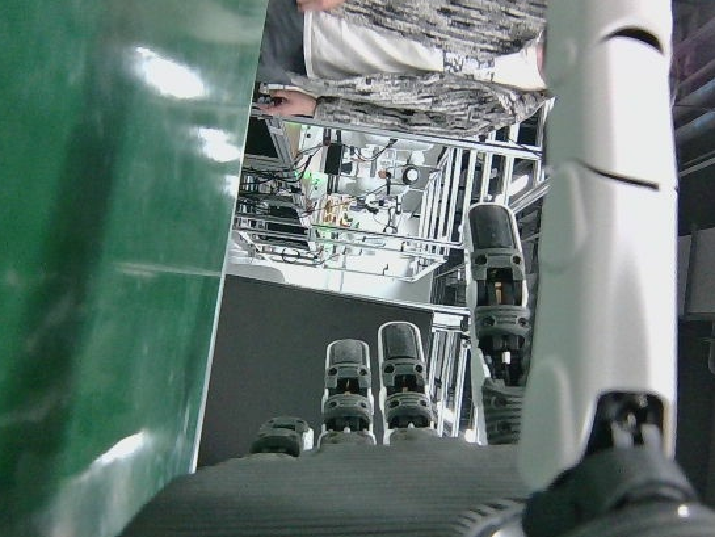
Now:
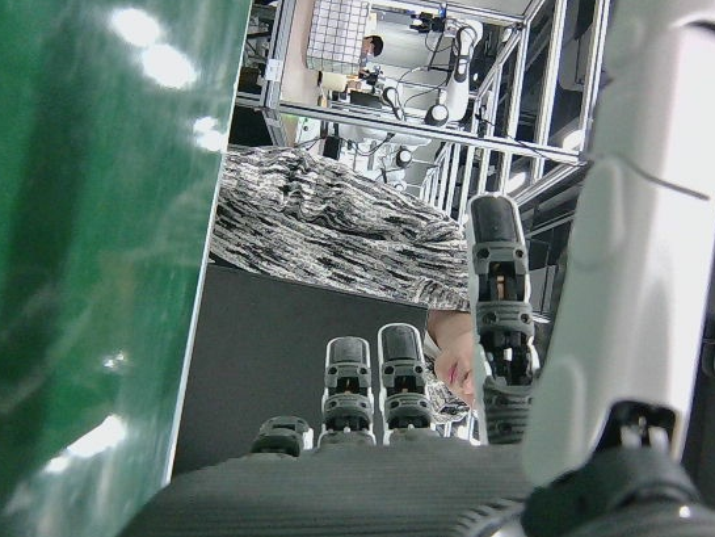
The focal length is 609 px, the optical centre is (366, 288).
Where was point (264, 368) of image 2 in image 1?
[279, 372]
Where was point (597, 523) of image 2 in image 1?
on the gripper
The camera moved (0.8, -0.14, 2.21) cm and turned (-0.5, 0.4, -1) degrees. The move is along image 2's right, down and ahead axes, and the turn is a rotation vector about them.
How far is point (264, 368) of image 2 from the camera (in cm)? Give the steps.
Match in image 1: (279, 372)
Lens distortion: small
With the camera's turn undone = (279, 372) rotated by (0.5, -0.4, 1) degrees = (273, 365)
Parallax in x = 273 - 264 = 9 px, too small to triangulate
Estimated depth ≈ 71.7 cm
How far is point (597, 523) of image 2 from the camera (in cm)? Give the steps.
Match in image 1: it moves with the camera, so can't triangulate
Estimated depth ≈ 6.4 cm
